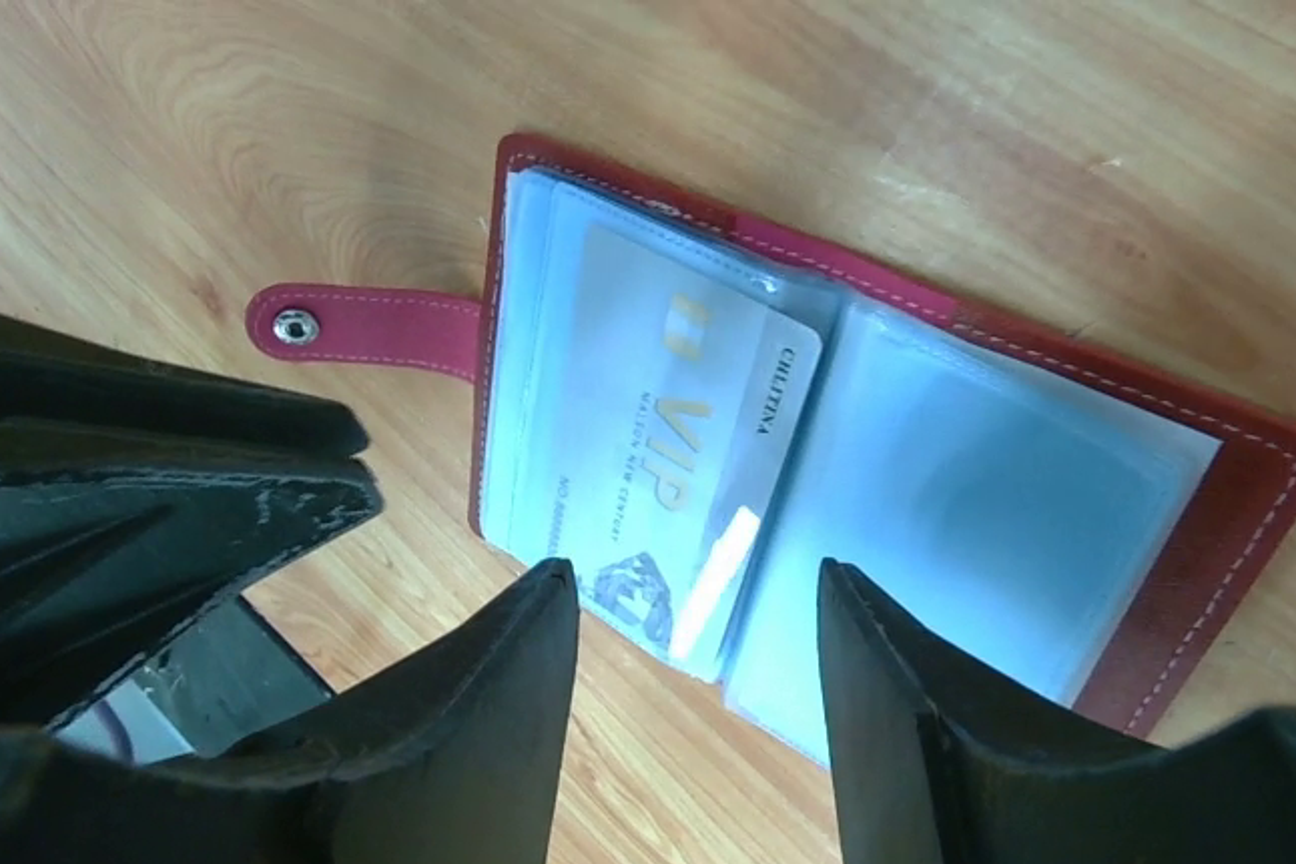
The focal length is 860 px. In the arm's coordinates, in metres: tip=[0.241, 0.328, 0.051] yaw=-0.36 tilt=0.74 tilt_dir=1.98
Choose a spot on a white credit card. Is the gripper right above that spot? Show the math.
White credit card: at (653, 472)
Spot straight below the gripper: (744, 521)
Gap right in the image ≈ -0.021 m
Gap up in the image ≈ 0.006 m
Image right, in the arm's axes = (cos(yaw), sin(yaw)) = (cos(-0.36), sin(-0.36)) = (0.936, -0.352)
Image up, in the arm's axes = (-sin(yaw), cos(yaw)) = (0.352, 0.936)
Move = gap right × image right + gap up × image up = -0.021 × (0.936, -0.352) + 0.006 × (0.352, 0.936) = (-0.018, 0.013) m
Target = tip + move = (0.241, 0.328) + (-0.018, 0.013) = (0.223, 0.341) m
Length of the move = √((-0.018)² + 0.013²) = 0.022 m
Lined up (within 0.02 m)? 0.022 ≥ 0.02, so no
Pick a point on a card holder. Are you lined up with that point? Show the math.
Card holder: at (1050, 490)
Spot straight below the gripper: (744, 521)
Gap right in the image ≈ 0.057 m
Gap up in the image ≈ 0.019 m
Image right, in the arm's axes = (cos(yaw), sin(yaw)) = (cos(-0.36), sin(-0.36)) = (0.936, -0.352)
Image up, in the arm's axes = (-sin(yaw), cos(yaw)) = (0.352, 0.936)
Move = gap right × image right + gap up × image up = 0.057 × (0.936, -0.352) + 0.019 × (0.352, 0.936) = (0.060, -0.002) m
Target = tip + move = (0.241, 0.328) + (0.060, -0.002) = (0.301, 0.326) m
Length of the move = √(0.060² + (-0.002)²) = 0.060 m
Lined up (within 0.02 m)? 0.060 ≥ 0.02, so no
